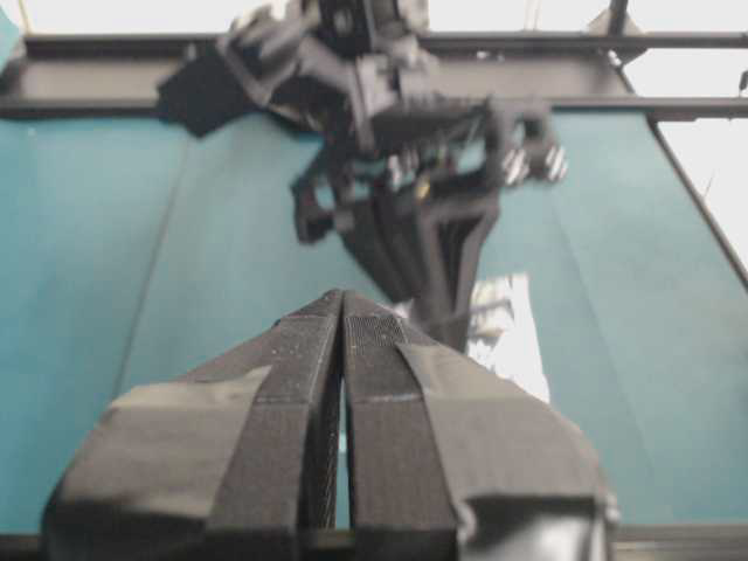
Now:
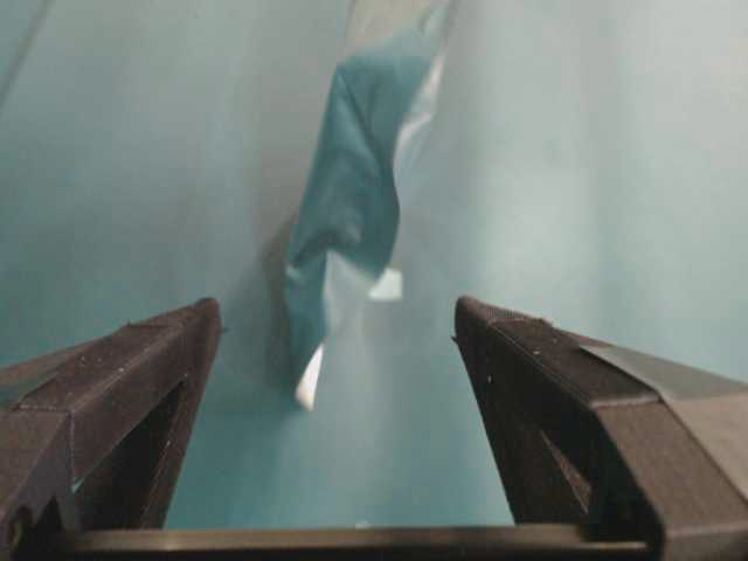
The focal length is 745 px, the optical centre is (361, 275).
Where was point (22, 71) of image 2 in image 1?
[153, 338]
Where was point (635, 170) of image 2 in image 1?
[491, 344]
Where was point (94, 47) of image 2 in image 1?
[189, 320]
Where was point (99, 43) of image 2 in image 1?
[191, 317]
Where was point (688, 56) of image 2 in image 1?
[521, 276]
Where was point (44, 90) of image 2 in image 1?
[167, 346]
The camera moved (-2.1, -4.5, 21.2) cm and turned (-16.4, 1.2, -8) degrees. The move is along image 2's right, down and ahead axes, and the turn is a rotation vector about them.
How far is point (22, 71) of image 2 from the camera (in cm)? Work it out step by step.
Match in image 1: (153, 338)
Lens distortion: small
Without the rotation = (153, 338) rotated by (16.4, -1.2, 8) degrees = (139, 91)
Disparity in x = 139 - 22 = 117 px
Pixels from centre = 139 - 361 = -222 px
Depth = (focal length × move right - pixels from centre × move ahead) / disparity = (745 × (-2.1) - (-222) × 21.2) / 117 = (-1564.5 - (-4706.4)) / 117 = 3141.9 / 117 = 26.9 cm
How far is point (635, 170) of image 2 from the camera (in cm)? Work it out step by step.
Match in image 1: (491, 344)
Lens distortion: small
Without the rotation = (491, 344) rotated by (16.4, -1.2, 8) degrees = (480, 146)
Disparity in x = 480 - 635 = -155 px
Pixels from centre = 480 - 361 = 119 px
Depth = (focal length × move right - pixels from centre × move ahead) / disparity = (745 × (-2.1) - 119 × 21.2) / (-155) = (-1564.5 - 2522.8) / (-155) = -4087.3 / (-155) = 26.4 cm
